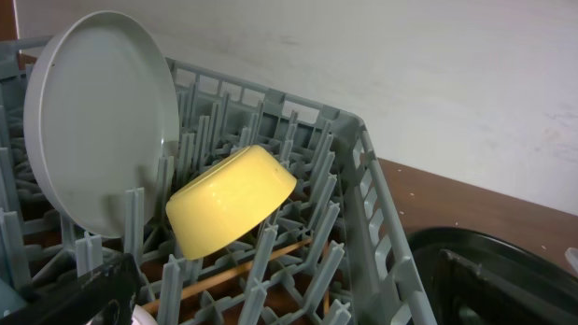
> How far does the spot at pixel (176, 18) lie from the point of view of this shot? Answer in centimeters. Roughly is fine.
Around 54 centimeters.
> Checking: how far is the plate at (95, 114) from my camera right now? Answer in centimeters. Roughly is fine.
Depth: 25 centimeters.
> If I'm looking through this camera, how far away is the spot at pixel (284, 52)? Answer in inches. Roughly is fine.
It's about 22 inches away.
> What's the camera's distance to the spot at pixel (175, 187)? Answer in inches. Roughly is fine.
I'd say 14 inches.
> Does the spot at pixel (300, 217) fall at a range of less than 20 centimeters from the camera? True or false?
false
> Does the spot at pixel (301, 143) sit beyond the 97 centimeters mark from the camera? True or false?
false
